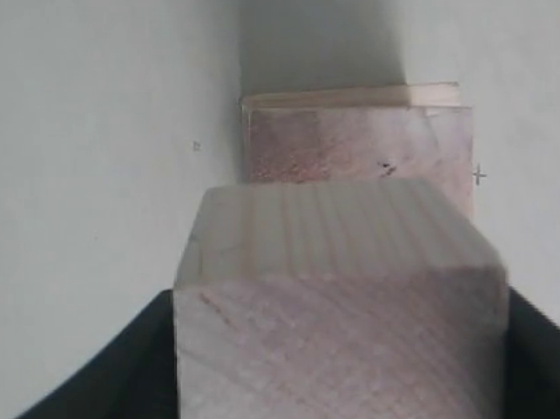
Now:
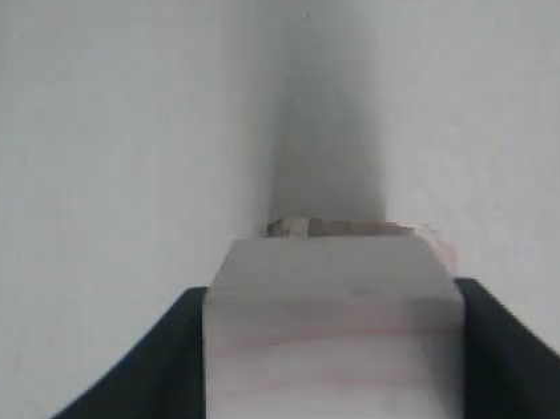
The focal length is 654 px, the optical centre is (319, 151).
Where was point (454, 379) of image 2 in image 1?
on the gripper
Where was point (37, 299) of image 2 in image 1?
out of view
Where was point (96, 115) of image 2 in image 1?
out of view
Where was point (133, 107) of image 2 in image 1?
out of view
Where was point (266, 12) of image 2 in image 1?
out of view
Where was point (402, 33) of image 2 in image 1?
out of view
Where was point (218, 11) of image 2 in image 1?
out of view
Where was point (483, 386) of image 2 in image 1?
on the gripper
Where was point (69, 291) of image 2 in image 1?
out of view
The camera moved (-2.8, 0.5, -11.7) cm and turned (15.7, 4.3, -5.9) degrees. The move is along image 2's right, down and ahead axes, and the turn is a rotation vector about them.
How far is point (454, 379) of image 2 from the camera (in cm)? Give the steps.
In image 1: it moves with the camera, so can't triangulate
Depth: about 10.6 cm
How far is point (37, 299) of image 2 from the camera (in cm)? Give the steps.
In image 1: out of view, so can't triangulate
Depth: about 38.9 cm
